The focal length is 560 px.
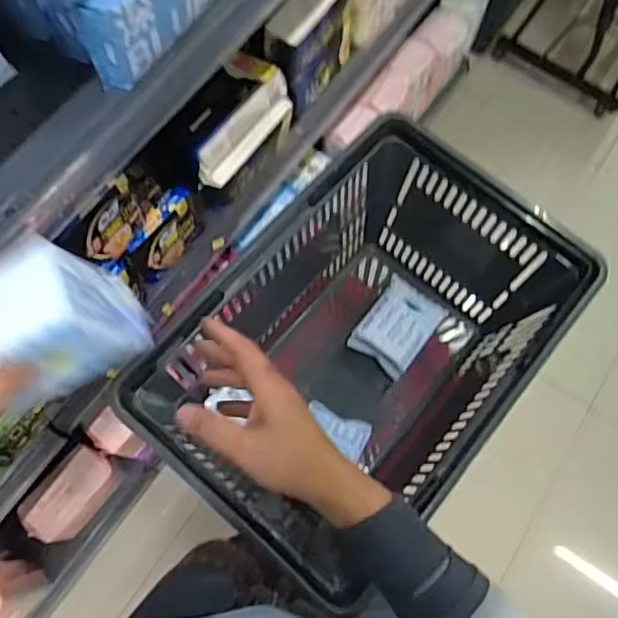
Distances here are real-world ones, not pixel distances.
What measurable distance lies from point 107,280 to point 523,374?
427mm

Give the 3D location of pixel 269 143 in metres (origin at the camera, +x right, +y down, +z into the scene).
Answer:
(-0.056, -0.233, 0.795)

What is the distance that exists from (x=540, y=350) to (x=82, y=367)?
460 millimetres

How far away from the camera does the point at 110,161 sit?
0.517m

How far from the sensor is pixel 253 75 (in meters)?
0.741

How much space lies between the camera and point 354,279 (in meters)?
0.871

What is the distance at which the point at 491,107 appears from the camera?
5.461 feet

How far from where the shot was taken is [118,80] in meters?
0.493

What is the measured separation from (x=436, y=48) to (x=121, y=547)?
120.4 centimetres

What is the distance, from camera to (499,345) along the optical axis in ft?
2.370

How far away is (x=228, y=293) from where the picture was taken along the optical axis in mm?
619

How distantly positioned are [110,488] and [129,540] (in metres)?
0.235

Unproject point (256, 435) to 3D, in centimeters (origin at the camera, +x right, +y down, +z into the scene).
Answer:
(-3.3, 8.1, 36.1)

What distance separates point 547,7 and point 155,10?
57.22 inches

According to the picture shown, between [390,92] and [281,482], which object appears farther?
[390,92]

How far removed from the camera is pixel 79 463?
0.954 meters

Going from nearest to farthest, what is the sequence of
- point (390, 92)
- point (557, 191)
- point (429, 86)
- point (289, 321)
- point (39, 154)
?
1. point (39, 154)
2. point (289, 321)
3. point (390, 92)
4. point (429, 86)
5. point (557, 191)

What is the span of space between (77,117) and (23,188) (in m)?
0.078

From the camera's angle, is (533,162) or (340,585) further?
(533,162)

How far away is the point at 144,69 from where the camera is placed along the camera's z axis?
49.8 centimetres

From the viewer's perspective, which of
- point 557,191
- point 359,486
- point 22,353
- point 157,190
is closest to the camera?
point 22,353

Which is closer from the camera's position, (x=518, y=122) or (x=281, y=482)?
(x=281, y=482)

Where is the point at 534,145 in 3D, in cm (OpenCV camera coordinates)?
(63.7, -46.1, 158.0)
